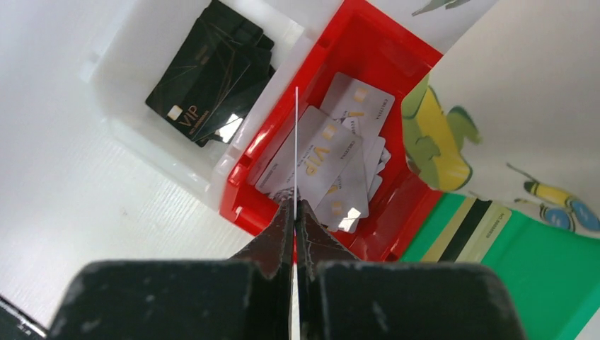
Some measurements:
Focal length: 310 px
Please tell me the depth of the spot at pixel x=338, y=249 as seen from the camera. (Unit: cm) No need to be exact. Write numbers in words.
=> nine centimetres
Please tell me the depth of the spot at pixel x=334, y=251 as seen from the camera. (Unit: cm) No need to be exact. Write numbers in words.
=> eight centimetres
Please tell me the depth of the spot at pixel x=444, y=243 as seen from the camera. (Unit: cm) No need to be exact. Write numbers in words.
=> twenty-six centimetres
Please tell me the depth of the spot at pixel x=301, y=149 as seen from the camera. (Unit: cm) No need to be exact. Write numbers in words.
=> twenty-six centimetres
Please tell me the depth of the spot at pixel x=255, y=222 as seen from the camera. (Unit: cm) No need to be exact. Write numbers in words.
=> twenty-three centimetres
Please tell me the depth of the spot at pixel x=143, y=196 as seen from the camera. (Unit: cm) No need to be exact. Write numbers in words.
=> twenty-eight centimetres
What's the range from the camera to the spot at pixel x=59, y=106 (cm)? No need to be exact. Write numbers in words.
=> twenty-eight centimetres
